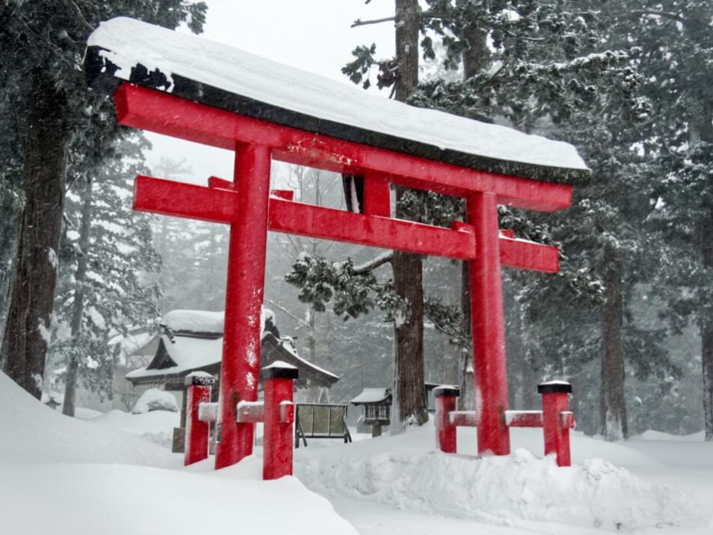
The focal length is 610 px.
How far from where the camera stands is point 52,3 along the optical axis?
9.26 meters

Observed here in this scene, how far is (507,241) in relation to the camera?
793 cm

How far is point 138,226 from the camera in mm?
25490

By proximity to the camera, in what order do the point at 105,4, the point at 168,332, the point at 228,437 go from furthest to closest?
the point at 168,332 > the point at 105,4 > the point at 228,437

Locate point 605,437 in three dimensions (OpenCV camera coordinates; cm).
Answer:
(733, 501, 1812)

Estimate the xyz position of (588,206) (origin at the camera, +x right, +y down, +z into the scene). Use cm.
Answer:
(629, -165, 1674)

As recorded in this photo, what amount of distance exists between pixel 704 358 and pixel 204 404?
1697 cm

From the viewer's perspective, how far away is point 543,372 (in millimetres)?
34032

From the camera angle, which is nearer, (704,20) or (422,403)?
(422,403)

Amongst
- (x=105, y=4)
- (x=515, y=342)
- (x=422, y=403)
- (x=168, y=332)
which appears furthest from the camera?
(x=515, y=342)

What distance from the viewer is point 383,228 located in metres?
6.83

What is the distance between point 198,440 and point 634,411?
123 feet

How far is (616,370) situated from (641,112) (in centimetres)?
822

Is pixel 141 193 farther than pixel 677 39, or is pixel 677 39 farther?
pixel 677 39

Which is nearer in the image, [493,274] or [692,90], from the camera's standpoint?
[493,274]

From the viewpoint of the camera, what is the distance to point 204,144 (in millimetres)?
6222

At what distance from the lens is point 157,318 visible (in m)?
26.0

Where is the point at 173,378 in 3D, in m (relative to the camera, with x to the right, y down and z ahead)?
(-5.94, 3.61, 19.73)

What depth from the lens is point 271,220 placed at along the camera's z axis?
627 centimetres

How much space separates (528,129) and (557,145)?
31.5ft

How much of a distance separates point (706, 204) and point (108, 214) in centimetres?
2165

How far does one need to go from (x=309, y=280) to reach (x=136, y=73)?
5509 millimetres

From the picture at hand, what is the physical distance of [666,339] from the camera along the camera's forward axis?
36.4 metres
